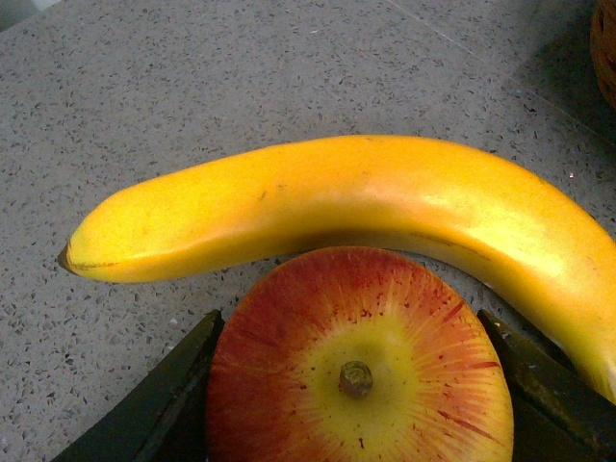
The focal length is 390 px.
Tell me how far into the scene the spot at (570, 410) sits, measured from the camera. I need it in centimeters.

6.3 cm, roughly.

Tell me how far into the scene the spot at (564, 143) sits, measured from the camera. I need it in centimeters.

16.2 cm, roughly.

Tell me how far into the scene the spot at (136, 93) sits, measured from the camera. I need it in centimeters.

18.7 cm, roughly.

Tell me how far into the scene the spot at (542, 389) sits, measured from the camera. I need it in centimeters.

6.8 cm, roughly.

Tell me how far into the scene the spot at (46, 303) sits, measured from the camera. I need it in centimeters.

14.7 cm, roughly.

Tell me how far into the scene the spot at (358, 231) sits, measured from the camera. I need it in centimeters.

12.2 cm, roughly.

